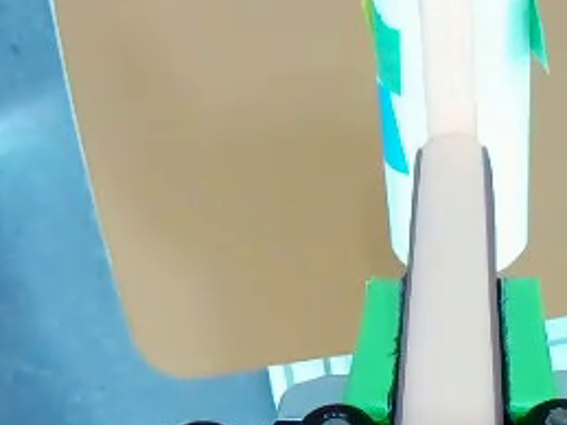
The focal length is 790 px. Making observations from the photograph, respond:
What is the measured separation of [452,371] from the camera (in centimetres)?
11.3

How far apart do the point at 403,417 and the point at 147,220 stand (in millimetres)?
359

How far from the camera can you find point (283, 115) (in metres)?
0.43

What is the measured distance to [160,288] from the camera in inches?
18.51

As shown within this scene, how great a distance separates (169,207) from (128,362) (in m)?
1.05

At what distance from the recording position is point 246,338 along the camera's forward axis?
48.1cm

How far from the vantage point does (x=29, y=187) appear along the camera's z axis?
1.31 m

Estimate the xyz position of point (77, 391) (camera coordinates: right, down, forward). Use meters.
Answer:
(-0.397, 0.340, 1.463)

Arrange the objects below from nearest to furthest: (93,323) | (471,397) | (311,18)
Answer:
(471,397), (311,18), (93,323)

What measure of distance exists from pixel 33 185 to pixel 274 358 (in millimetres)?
926

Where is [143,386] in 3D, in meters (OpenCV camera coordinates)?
(-0.268, 0.325, 1.459)

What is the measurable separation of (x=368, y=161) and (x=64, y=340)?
3.657 feet

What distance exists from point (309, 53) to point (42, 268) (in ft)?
3.48

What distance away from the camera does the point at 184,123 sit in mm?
434

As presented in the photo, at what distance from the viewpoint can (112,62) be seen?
0.42m

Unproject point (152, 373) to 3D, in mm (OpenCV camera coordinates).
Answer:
(-248, 297, 1445)

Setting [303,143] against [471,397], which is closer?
[471,397]

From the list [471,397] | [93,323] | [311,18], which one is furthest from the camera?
[93,323]

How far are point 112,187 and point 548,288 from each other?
265 millimetres

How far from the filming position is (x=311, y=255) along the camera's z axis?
0.46 meters

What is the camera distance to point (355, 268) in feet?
1.51

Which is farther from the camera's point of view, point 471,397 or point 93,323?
point 93,323
